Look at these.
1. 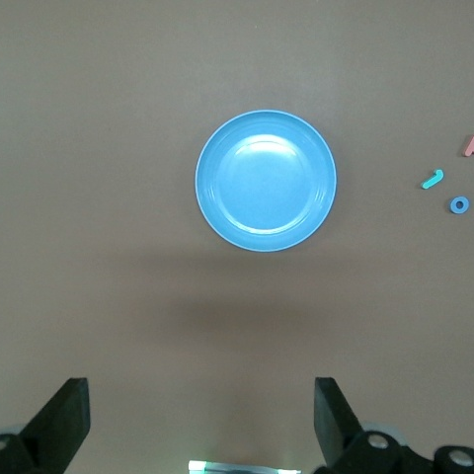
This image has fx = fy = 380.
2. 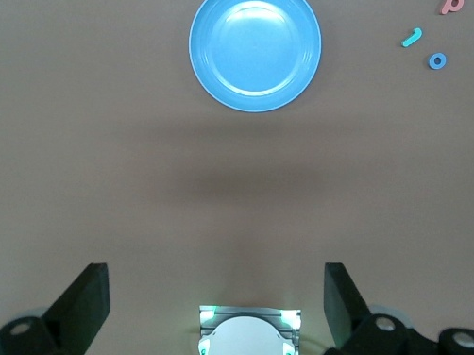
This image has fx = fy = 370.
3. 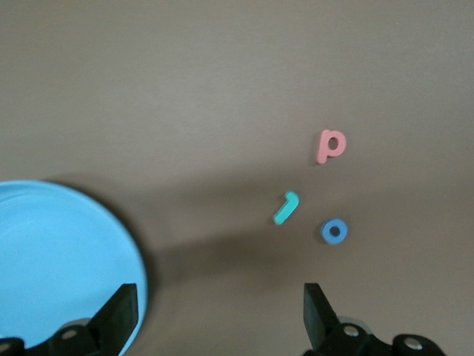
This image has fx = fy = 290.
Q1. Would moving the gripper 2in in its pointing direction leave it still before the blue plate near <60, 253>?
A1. Yes

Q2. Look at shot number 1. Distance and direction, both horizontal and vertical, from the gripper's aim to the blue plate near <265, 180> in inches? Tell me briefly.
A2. Roughly 2.6in to the right and 4.6in up.

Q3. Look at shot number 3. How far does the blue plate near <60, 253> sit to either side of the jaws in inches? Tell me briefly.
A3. Something like 6.3in to the left.

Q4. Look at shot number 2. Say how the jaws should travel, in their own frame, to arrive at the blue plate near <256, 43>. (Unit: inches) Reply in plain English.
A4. 1.3in to the right, 6.4in up and 16.4in forward in the gripper frame.

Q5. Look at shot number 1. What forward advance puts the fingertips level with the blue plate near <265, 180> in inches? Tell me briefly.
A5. Around 15.9in forward.

